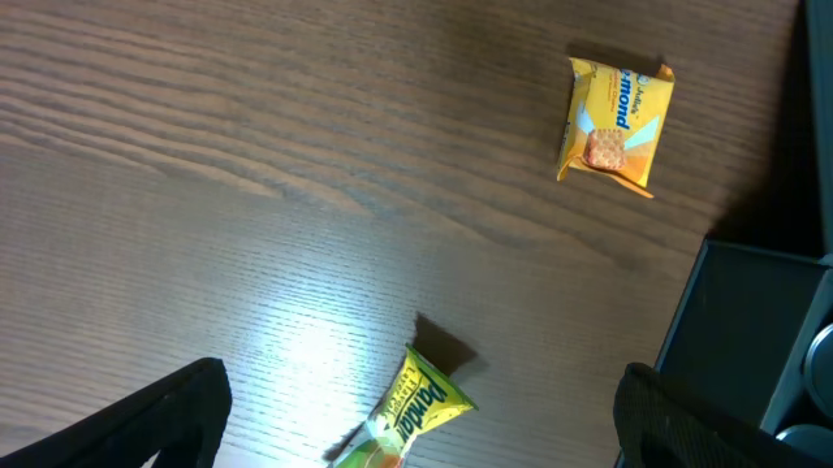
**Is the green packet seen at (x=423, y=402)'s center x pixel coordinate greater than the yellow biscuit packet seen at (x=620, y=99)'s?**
no

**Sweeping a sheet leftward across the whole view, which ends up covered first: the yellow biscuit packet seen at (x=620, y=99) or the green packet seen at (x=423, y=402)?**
the yellow biscuit packet

